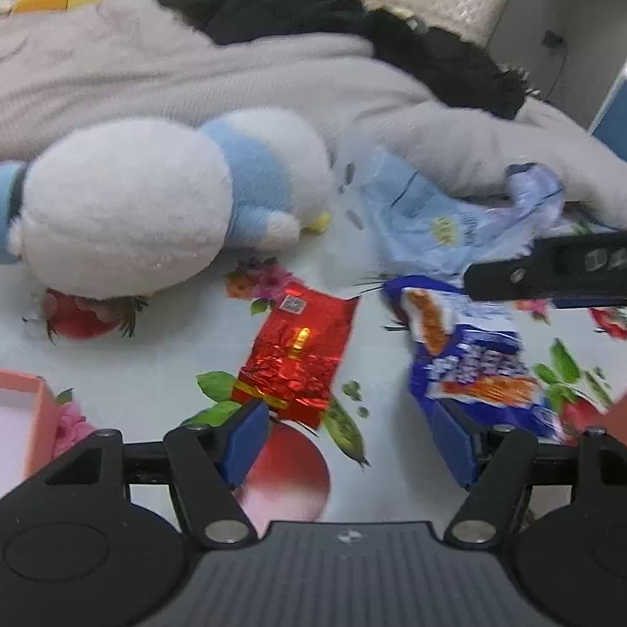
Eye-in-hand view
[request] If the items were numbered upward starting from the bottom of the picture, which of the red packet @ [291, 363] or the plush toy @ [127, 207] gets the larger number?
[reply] the plush toy
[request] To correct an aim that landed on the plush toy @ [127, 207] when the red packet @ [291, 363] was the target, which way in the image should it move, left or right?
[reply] right
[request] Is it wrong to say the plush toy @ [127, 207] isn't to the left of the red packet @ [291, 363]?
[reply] yes
